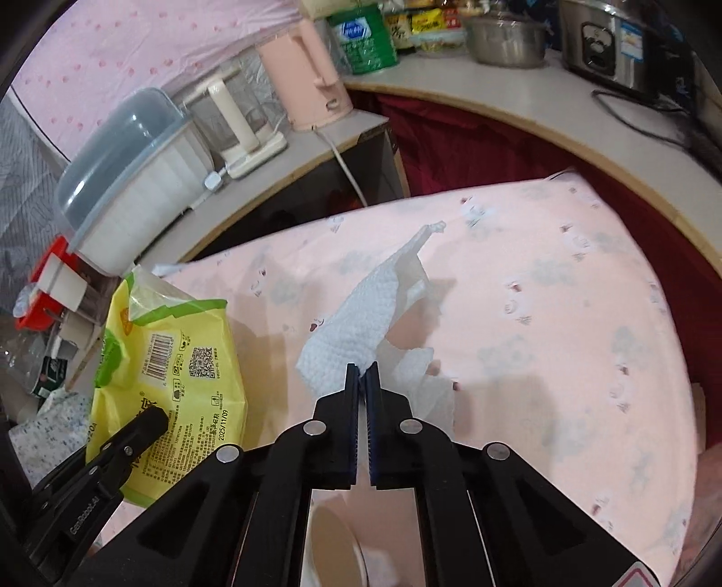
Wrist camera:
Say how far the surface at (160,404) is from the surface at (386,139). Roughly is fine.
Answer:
53 cm
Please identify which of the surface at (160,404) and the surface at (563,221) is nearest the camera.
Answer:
The surface at (160,404)
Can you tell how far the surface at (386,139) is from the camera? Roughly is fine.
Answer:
46 cm
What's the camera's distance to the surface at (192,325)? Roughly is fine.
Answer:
16 cm
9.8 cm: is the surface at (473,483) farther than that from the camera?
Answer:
No
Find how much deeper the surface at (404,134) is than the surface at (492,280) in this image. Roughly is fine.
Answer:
39 cm
